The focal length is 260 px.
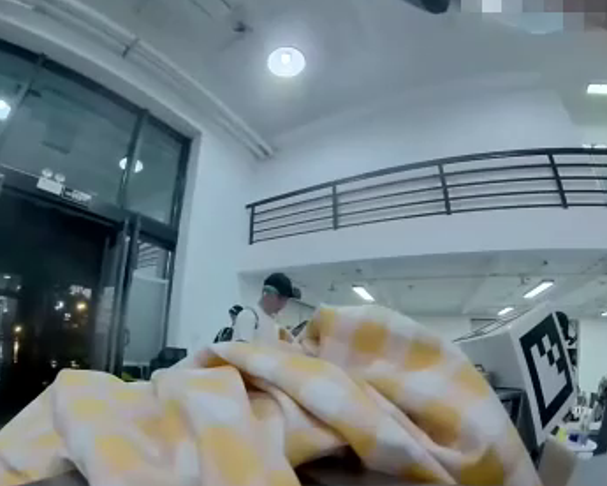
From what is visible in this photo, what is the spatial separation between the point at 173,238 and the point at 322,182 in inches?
95.06

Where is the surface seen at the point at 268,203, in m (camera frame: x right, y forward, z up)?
(-0.578, 4.659, 0.683)

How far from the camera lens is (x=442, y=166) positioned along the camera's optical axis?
11.781 ft

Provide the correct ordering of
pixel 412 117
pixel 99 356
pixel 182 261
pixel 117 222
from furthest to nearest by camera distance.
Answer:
pixel 412 117, pixel 182 261, pixel 117 222, pixel 99 356

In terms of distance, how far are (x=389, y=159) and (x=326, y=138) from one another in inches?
45.61

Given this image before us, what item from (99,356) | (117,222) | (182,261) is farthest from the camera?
(182,261)

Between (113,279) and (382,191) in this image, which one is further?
(382,191)

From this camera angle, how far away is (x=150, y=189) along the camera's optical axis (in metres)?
3.418

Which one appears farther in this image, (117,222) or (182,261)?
(182,261)

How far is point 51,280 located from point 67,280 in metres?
0.180

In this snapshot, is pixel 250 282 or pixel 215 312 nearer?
pixel 215 312

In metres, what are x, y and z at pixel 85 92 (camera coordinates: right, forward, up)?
(-2.609, 2.683, 2.224)

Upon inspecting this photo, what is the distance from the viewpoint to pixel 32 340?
62.53 inches

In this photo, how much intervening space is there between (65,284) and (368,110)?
16.239 ft

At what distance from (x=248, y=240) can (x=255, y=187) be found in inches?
40.70

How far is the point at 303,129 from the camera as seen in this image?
491.3cm

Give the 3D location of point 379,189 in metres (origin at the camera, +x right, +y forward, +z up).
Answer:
(1.045, 3.912, 0.746)

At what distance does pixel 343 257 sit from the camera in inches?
146.97

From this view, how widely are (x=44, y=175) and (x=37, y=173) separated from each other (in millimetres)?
124

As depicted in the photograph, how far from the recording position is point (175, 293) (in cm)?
322.7

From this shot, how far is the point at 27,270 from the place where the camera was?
171.5 cm

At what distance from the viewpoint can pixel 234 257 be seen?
425.4 centimetres

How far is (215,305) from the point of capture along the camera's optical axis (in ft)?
11.994
